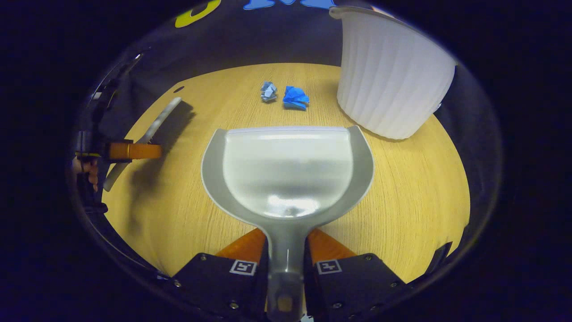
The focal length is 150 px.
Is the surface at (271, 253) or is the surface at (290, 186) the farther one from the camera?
The surface at (290, 186).
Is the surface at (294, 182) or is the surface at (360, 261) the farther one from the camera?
The surface at (294, 182).
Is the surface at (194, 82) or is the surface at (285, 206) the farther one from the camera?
The surface at (194, 82).
